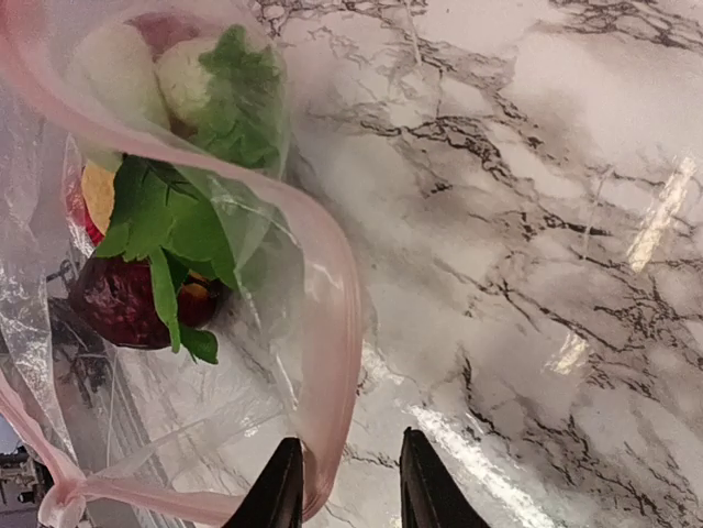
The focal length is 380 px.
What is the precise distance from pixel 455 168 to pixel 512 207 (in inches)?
0.97

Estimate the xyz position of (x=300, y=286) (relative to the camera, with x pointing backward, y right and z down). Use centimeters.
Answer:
(-16.3, -1.8, 1.1)

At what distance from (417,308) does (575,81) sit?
9.5 centimetres

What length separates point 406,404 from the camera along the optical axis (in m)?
0.129

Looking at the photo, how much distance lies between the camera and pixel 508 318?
109 mm

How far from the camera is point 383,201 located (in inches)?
5.58

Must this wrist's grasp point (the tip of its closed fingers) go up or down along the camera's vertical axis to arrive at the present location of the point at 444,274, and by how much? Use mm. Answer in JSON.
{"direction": "up", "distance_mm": 47}

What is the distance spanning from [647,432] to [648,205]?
0.216ft

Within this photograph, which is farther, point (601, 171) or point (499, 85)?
point (499, 85)

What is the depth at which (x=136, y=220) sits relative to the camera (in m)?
0.137

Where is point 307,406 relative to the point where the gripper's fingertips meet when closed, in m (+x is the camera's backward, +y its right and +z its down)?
(-0.063, -0.016, 0.011)

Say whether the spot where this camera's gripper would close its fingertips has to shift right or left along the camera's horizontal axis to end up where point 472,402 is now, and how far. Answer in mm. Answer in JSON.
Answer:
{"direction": "right", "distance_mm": 42}

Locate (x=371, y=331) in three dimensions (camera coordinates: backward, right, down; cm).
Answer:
(-14.1, 1.1, 2.7)

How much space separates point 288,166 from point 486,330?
11.8 centimetres

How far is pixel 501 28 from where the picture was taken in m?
0.113

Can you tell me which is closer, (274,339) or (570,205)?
(570,205)

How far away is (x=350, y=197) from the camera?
15.2 cm

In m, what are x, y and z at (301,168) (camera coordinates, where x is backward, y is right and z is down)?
(-0.172, -0.019, -0.043)

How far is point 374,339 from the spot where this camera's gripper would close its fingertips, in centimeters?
5.3

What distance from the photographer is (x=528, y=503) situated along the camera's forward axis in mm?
96

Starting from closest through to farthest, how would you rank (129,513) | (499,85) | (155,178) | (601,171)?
(601,171) → (499,85) → (155,178) → (129,513)

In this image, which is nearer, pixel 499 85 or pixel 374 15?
pixel 499 85

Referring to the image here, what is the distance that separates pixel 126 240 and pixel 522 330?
14.8cm

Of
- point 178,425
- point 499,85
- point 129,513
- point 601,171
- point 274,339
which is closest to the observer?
point 601,171

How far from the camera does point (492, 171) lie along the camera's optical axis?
4.54 inches

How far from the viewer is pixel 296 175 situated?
0.571ft

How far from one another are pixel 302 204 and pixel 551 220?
99mm
